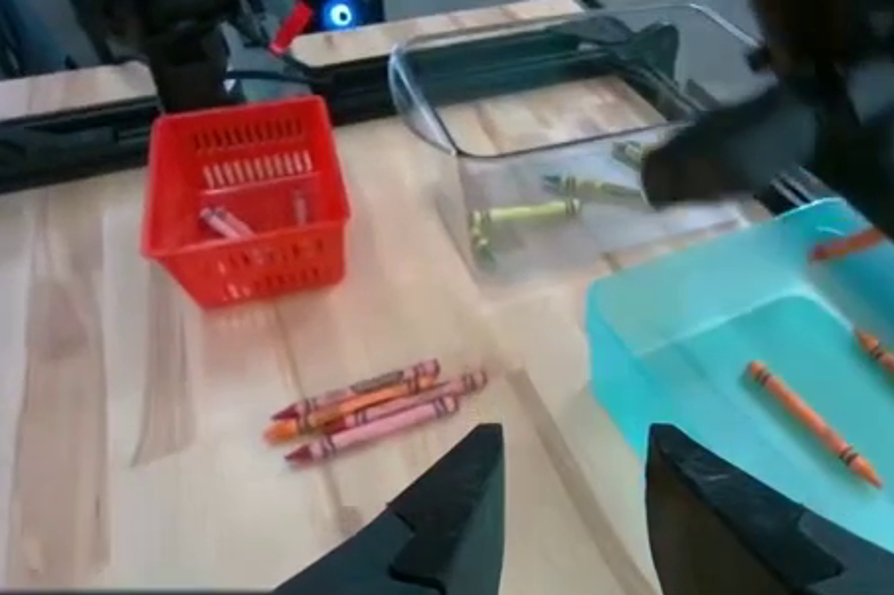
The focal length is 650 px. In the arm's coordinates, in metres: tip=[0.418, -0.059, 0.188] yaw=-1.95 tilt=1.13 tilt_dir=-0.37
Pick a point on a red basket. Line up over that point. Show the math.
Red basket: pixel (252, 198)
Going straight down, the gripper lands: below the image
Offset right in the image: about -0.211 m
Offset up in the image: about 0.337 m
Image right, in the arm's axes = (cos(yaw), sin(yaw)) = (cos(-1.95), sin(-1.95)) = (-0.370, -0.929)
Image up, in the arm's axes = (-sin(yaw), cos(yaw)) = (0.929, -0.370)
Move = offset right * image right + offset up * image up = -0.211 * (-0.370, -0.929) + 0.337 * (0.929, -0.370) = (0.391, 0.071) m
Target = tip + move = (0.418, -0.059) + (0.391, 0.071) = (0.809, 0.012) m
Length of the move = sqrt(0.391^2 + 0.071^2) = 0.397 m
Lined up before moving (within 0.02 m)? 0.397 >= 0.02, so no
